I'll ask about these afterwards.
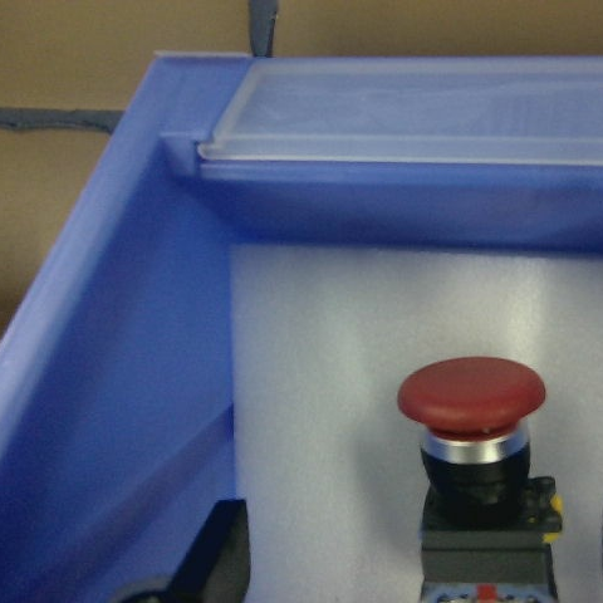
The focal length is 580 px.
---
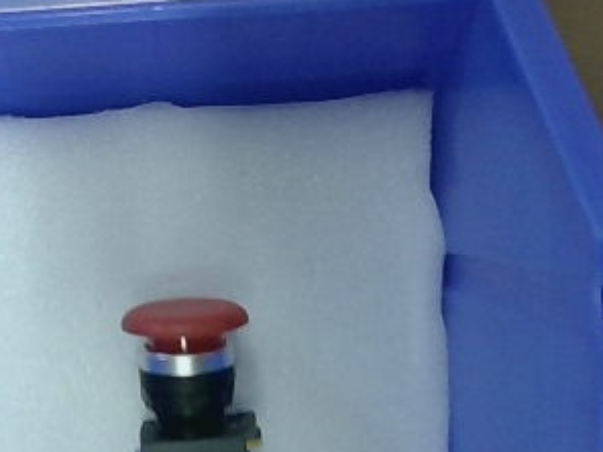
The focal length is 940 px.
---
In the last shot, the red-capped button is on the left.
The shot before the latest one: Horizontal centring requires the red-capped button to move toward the left.
